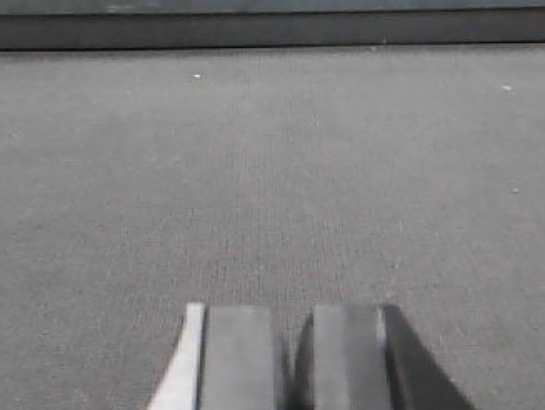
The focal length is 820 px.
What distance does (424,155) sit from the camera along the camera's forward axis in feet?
2.08

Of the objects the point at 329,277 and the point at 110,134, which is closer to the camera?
the point at 329,277

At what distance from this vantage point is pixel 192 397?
0.317 ft

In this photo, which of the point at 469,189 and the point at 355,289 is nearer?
the point at 355,289

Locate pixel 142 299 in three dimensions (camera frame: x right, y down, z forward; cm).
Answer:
(-7.0, 5.0, 45.3)

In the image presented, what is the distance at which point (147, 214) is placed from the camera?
547 millimetres

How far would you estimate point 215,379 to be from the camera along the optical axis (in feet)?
0.32

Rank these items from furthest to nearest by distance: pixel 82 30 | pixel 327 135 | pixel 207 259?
pixel 82 30, pixel 327 135, pixel 207 259

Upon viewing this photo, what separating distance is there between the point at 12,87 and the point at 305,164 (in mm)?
343

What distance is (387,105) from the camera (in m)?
0.74

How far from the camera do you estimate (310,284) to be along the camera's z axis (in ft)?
1.52

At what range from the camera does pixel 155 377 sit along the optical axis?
39.5 centimetres

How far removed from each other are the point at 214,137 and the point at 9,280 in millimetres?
242

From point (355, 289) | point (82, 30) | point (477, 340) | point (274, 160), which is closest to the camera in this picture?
point (477, 340)

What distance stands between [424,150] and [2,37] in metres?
0.53

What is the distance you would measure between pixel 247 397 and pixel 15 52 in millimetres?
892

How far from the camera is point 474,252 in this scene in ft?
1.61

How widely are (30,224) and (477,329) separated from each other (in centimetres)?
28.7

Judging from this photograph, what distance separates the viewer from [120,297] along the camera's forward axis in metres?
0.46

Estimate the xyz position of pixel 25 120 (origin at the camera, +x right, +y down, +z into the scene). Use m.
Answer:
(-0.211, -0.073, 0.713)

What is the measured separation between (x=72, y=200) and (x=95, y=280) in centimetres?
11.2

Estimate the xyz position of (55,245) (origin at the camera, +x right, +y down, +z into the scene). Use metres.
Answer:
(-0.131, 0.024, 0.509)

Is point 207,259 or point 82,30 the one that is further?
point 82,30
